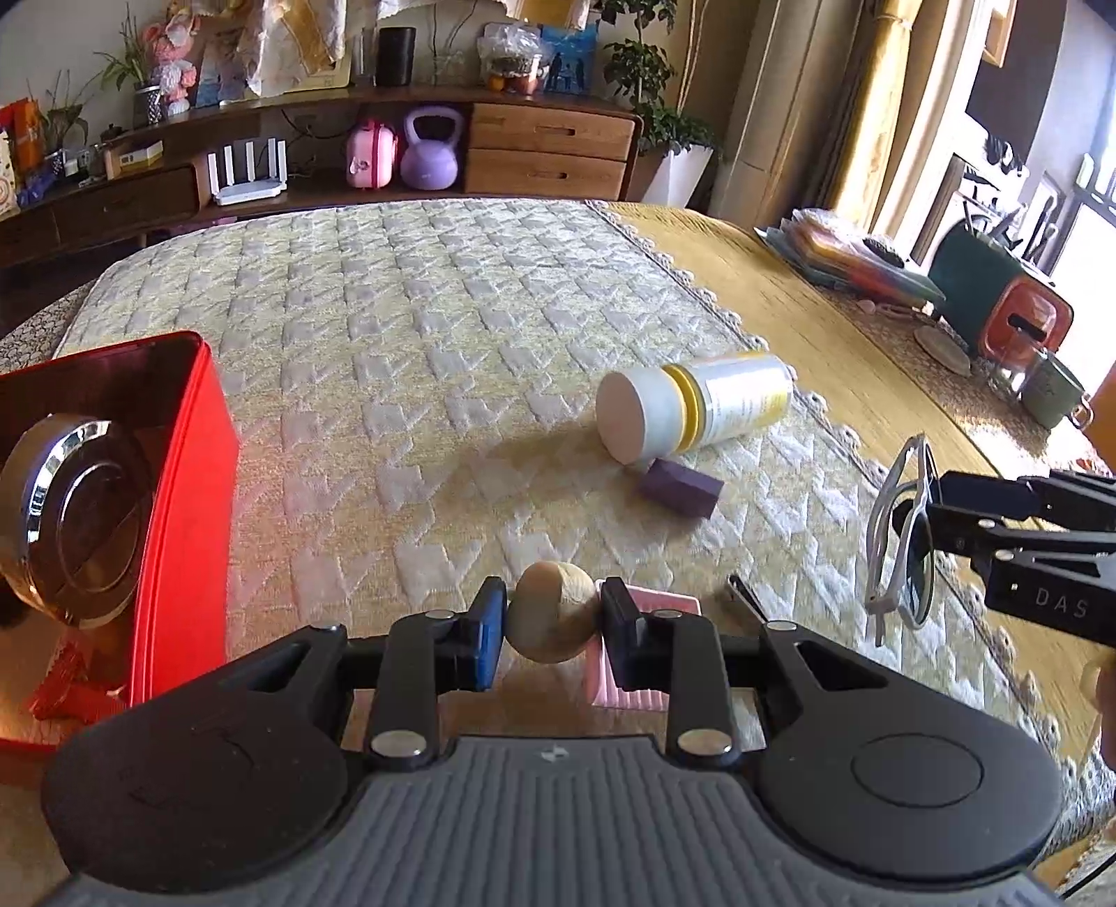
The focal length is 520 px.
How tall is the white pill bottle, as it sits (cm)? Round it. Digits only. 5
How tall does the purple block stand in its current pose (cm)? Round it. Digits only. 2
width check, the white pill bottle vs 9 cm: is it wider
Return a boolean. False
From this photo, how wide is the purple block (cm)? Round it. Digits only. 2
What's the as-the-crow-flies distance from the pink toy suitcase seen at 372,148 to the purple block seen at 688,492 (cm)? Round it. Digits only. 150
